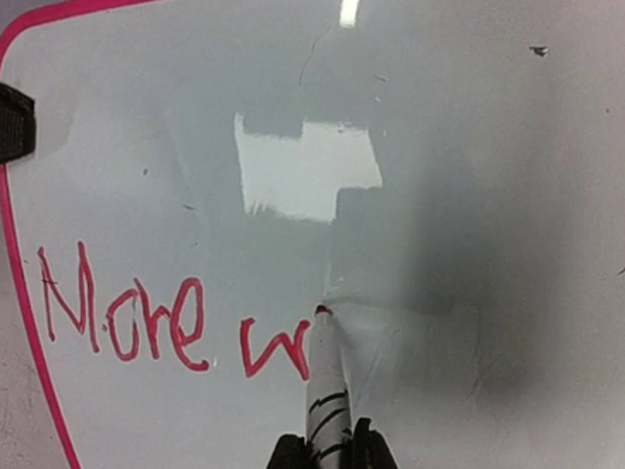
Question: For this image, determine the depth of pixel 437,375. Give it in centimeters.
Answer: 14.6

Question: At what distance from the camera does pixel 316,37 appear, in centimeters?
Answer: 12.5

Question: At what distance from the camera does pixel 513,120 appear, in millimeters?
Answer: 120

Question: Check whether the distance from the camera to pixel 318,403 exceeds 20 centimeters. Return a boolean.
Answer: false

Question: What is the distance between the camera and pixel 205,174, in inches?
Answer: 5.7

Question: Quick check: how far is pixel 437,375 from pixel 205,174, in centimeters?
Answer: 9.5

